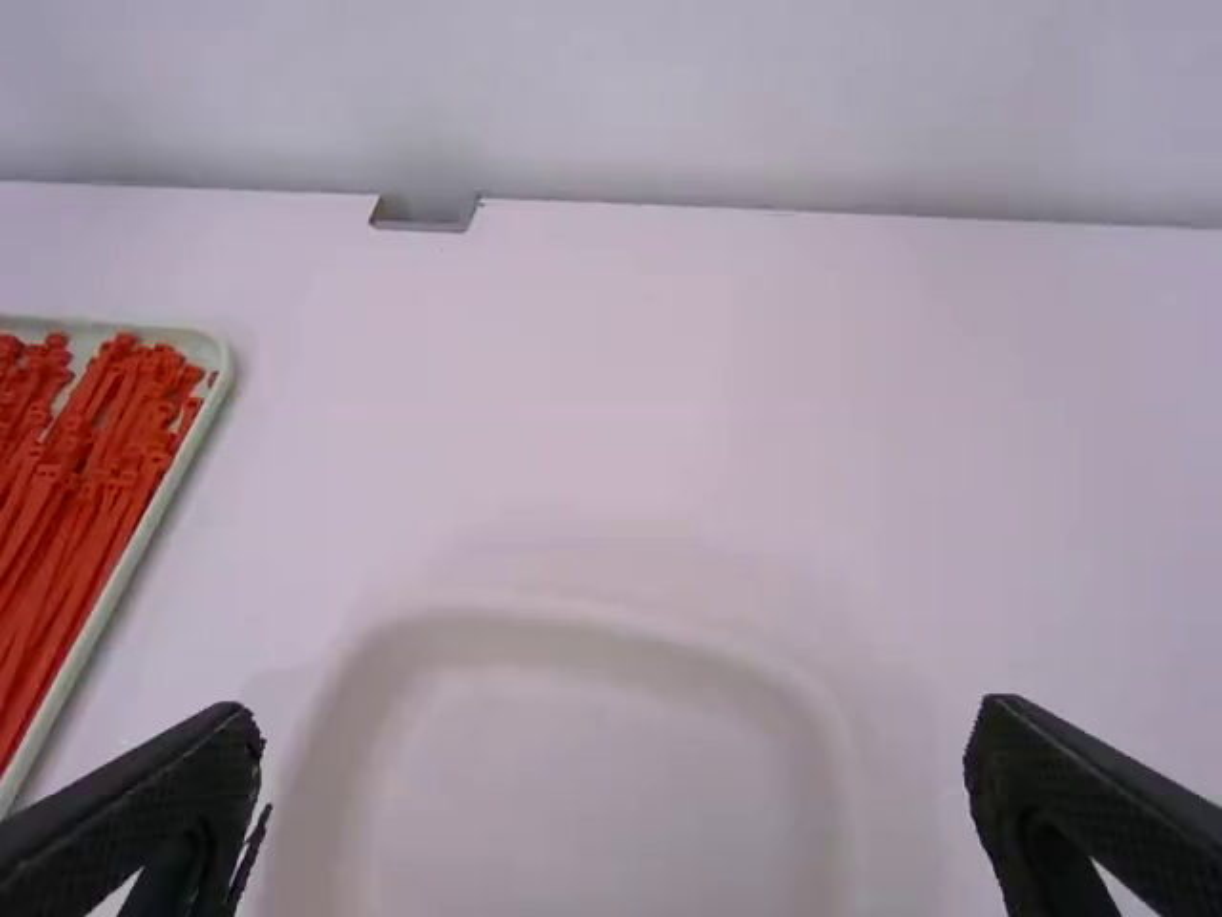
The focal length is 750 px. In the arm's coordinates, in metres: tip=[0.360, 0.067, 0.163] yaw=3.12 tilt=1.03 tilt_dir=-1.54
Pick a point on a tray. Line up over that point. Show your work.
Tray: pixel (201, 348)
Where the gripper would land: (667, 870)
Error right in the picture: about -0.241 m
Error up in the picture: about 0.250 m
Picture right, in the arm's axes = (cos(yaw), sin(yaw)) = (cos(3.12), sin(3.12)) = (-1.000, 0.022)
Picture up, in the arm's axes = (-sin(yaw), cos(yaw)) = (-0.022, -1.000)
Move = error right * picture right + error up * picture up = -0.241 * (-1.000, 0.022) + 0.250 * (-0.022, -1.000) = (0.235, -0.255) m
Target = tip + move = (0.360, 0.067) + (0.235, -0.255) = (0.595, -0.188) m
Distance to move = sqrt(0.235^2 + (-0.255)^2) = 0.347 m
Already lined up (within 0.02 m)? 0.347 >= 0.02, so no
